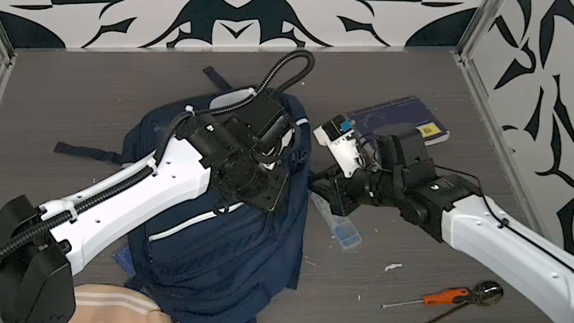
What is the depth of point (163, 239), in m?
0.838
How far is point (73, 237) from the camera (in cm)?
45.2
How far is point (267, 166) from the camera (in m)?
0.714
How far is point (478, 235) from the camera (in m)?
0.557
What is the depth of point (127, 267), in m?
0.871
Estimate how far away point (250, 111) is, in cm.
64.0
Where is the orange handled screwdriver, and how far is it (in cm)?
(435, 299), 83.9 cm
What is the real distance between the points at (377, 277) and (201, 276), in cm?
33.3
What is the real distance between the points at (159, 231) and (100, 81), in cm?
49.5
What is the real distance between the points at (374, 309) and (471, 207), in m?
0.352
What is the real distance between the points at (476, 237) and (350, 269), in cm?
36.1
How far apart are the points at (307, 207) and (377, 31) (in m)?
0.637
